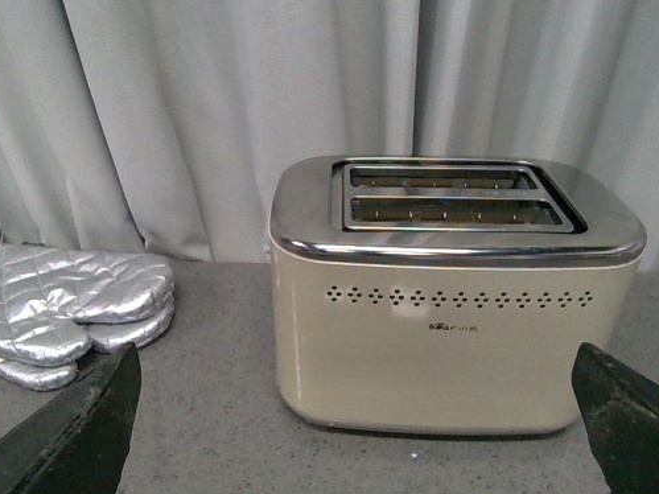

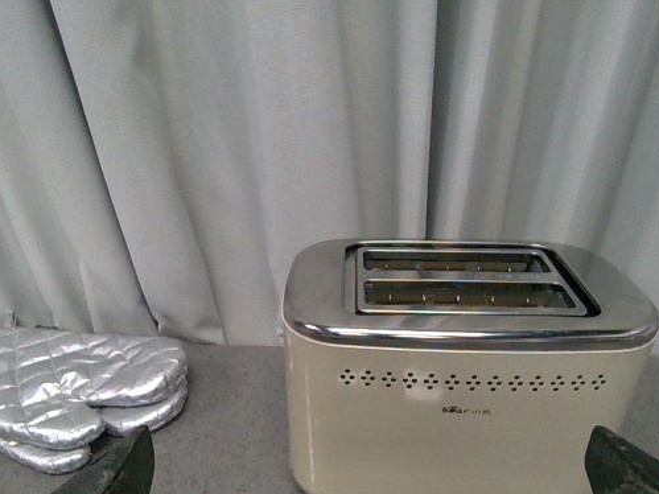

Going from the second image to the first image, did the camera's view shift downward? yes
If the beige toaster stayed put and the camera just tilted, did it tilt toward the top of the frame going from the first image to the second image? yes
